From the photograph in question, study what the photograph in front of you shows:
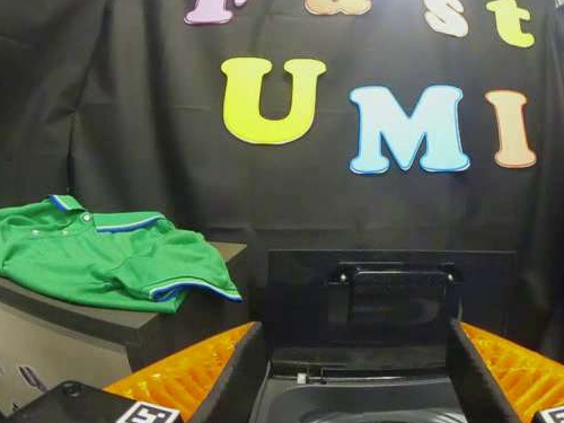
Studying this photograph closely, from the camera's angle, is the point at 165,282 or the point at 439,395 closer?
the point at 165,282

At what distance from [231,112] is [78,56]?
22.60 inches

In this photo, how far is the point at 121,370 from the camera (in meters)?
0.24

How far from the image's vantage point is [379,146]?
103.7 cm

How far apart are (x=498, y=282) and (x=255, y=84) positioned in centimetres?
94.7

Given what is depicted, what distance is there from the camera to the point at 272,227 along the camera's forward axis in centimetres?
107.7

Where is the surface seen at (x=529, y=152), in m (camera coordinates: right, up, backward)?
(0.796, 0.212, -0.992)

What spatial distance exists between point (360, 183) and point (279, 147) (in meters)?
0.27

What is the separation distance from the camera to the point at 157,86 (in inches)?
42.45

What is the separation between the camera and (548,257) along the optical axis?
0.99 m

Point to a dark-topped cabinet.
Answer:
(6, 325)

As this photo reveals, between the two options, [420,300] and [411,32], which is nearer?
[420,300]

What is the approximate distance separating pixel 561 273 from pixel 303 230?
34.05 inches

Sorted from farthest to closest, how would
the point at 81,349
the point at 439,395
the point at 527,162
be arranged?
1. the point at 527,162
2. the point at 439,395
3. the point at 81,349

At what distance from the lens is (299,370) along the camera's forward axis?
0.50 metres

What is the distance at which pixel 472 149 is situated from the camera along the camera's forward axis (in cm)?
100.5

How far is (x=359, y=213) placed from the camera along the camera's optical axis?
1.04 metres

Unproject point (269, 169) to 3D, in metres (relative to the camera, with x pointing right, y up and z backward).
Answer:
(-0.040, 0.139, -1.085)
